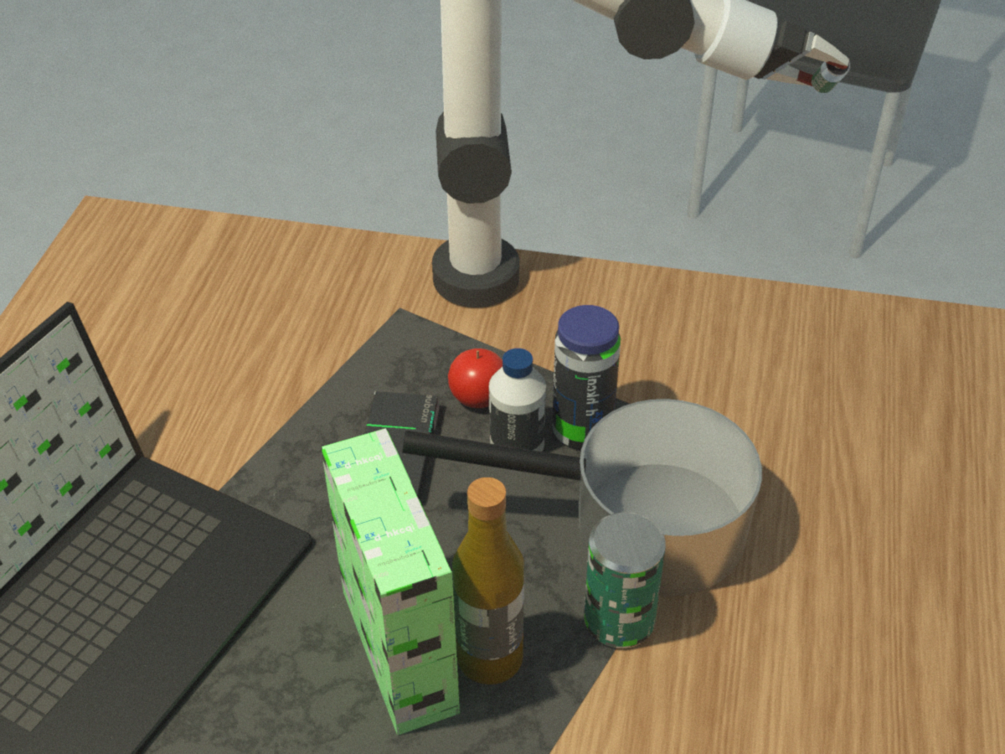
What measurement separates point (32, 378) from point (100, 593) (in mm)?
211

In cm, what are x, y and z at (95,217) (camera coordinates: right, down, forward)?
(-51.6, -20.2, 163.6)

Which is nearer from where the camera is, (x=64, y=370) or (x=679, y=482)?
(x=64, y=370)

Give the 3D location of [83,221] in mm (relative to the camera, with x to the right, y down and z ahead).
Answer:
(-530, -196, 1630)

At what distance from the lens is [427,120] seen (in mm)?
3310

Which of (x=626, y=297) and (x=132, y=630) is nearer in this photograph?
(x=132, y=630)

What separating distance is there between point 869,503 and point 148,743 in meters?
0.726

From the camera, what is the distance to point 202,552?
1.244m

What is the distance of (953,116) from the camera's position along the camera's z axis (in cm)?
331.1

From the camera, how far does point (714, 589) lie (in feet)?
4.022

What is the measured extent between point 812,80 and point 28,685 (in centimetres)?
99.1

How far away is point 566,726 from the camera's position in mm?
1123

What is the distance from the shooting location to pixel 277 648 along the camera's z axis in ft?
3.875

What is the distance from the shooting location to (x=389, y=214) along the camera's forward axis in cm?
303.4

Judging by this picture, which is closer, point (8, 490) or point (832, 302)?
point (8, 490)

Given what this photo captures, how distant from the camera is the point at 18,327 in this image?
4.890ft

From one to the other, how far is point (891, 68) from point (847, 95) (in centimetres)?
77.7
